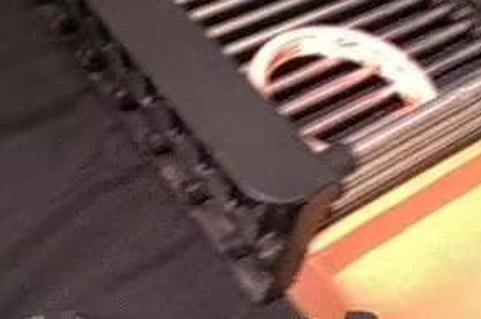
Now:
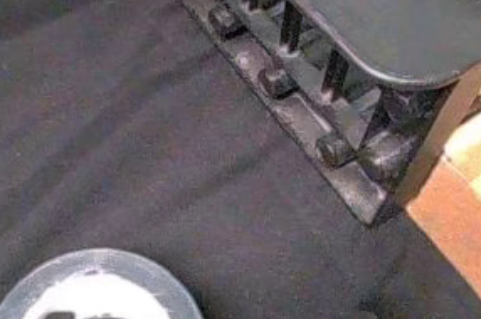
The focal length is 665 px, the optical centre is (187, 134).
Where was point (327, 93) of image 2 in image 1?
[231, 202]
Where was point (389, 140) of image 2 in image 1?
[272, 240]
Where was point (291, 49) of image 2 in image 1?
[207, 167]
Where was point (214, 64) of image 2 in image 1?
[146, 175]
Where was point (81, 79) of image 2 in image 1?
[41, 182]
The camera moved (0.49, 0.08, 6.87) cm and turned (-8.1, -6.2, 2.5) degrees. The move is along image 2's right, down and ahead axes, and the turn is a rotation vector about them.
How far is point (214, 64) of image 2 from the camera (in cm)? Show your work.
Match in image 1: (146, 175)
Lens distortion: small
With the camera's turn undone = (146, 175) rotated by (8.1, 6.2, -2.5) degrees = (218, 81)
Parallax in y = 81 - 64 = 17 px
Pixels from centre = 81 - 134 = -53 px
Depth = (focal length * move down - pixels from centre * move ahead) / parallax = (665 * 0.08 - (-53) * 6.87) / 17 = (53.2 - (-364.11)) / 17 = 417.31 / 17 = 24.5 cm
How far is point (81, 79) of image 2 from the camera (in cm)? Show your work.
Match in image 1: (41, 182)
Lens distortion: small
With the camera's turn undone = (41, 182) rotated by (8.1, 6.2, -2.5) degrees = (115, 92)
Parallax in x = 115 - 81 = 34 px
Pixels from centre = 115 - 187 = -72 px
Depth = (focal length * move right - pixels from centre * move ahead) / parallax = (665 * 0.49 - (-72) * 6.87) / 34 = (325.85 - (-494.64)) / 34 = 820.49 / 34 = 24.1 cm
